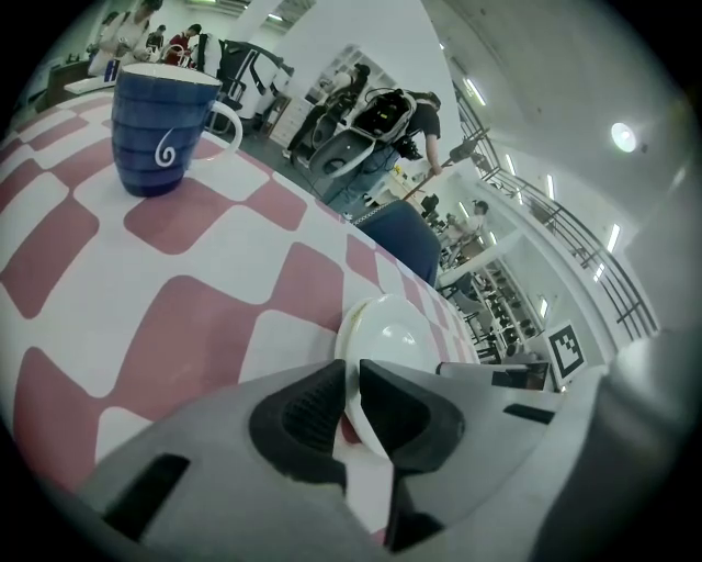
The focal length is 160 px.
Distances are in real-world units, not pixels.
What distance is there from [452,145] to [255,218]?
4.330 meters

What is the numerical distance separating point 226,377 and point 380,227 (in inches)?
17.95

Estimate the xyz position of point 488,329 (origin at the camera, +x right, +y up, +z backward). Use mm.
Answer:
(2483, -898, -2428)

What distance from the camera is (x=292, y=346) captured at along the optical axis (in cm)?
11.1

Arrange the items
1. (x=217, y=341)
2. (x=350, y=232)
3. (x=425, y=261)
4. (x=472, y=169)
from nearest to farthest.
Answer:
(x=217, y=341) → (x=350, y=232) → (x=425, y=261) → (x=472, y=169)

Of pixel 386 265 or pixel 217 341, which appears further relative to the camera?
pixel 386 265

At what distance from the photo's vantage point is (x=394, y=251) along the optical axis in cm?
50.3

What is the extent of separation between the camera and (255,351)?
0.092 meters

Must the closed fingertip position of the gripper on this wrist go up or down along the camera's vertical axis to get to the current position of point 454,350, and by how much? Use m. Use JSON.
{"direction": "down", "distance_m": 0.109}

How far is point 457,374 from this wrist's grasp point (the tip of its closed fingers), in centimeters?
13.0

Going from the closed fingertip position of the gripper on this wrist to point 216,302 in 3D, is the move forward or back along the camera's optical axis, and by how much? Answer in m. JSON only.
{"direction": "back", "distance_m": 0.021}

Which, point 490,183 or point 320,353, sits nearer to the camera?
point 320,353

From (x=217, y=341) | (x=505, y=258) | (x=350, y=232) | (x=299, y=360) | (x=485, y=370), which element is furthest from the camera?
(x=505, y=258)

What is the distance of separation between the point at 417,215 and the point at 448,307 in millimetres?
300

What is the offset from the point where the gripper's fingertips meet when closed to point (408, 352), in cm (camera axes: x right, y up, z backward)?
(5.3, -2.4, -5.2)

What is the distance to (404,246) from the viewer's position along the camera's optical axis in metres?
0.509

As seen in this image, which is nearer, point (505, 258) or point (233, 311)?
point (233, 311)

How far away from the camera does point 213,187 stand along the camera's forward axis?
0.403 ft

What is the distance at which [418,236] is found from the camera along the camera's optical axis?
51.2cm

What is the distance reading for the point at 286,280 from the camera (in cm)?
13.7

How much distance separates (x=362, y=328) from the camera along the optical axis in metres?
0.130

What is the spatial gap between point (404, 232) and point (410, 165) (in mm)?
3320

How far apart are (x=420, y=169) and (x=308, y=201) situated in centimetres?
374.0

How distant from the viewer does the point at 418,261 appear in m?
0.553

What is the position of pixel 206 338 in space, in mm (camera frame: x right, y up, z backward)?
(-84, -34, -76)

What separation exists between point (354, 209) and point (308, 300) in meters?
2.692

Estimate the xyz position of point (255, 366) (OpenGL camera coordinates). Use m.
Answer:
(-0.059, -0.053, -0.088)
